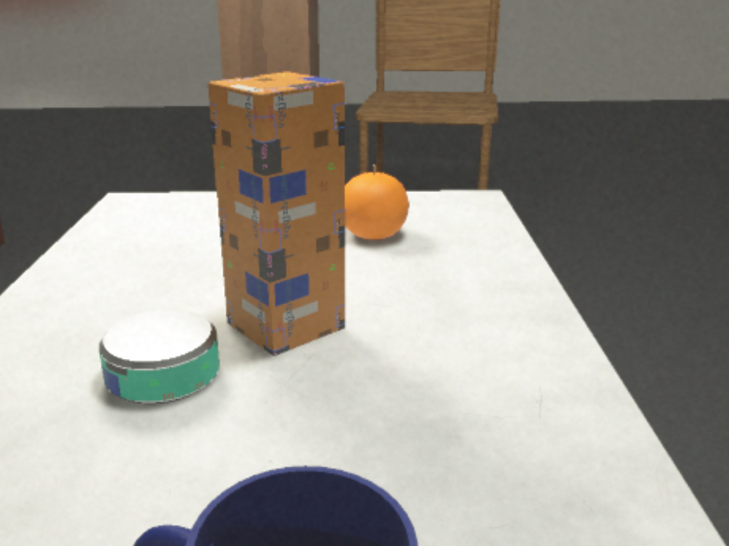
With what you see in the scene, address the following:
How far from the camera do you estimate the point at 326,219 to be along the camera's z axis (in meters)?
0.54

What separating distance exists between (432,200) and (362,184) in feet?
0.60

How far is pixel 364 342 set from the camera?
1.865 feet

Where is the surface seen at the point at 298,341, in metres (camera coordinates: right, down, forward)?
(-0.053, 0.054, 0.558)

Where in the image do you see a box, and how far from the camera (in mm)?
(280, 206), 504 mm

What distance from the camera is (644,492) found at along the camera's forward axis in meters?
0.42

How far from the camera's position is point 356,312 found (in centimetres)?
61.6

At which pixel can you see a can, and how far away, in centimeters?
(158, 356), 47.7 centimeters

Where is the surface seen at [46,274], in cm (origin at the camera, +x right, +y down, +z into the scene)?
(-31.8, 0.2, 68.5)

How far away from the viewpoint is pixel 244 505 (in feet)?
0.91

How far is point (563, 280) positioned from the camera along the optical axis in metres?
2.16

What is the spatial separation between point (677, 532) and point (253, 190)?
33.4cm

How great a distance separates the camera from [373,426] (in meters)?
0.47

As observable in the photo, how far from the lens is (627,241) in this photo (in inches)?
96.84
